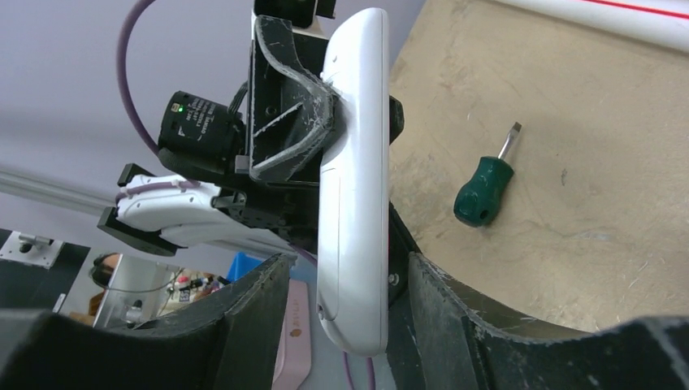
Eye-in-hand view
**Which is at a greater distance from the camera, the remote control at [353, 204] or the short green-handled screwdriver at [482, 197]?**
short green-handled screwdriver

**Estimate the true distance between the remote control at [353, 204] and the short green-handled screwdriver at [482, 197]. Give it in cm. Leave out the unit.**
19.1

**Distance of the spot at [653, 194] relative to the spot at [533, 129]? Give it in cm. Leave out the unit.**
11.1

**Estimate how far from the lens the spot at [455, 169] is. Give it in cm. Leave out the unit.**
37.2

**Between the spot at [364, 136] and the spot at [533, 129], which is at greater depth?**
spot at [533, 129]

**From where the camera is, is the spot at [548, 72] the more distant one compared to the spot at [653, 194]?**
yes

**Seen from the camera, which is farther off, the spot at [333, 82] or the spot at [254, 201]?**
spot at [254, 201]

